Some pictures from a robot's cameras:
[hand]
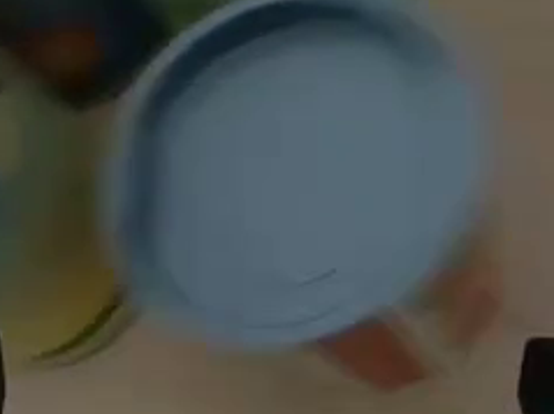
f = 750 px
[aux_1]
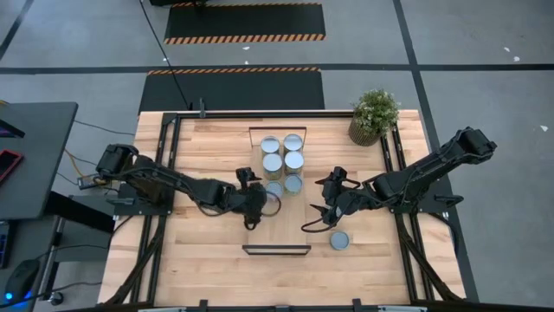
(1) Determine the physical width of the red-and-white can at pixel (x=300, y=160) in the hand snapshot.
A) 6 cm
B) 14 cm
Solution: A) 6 cm
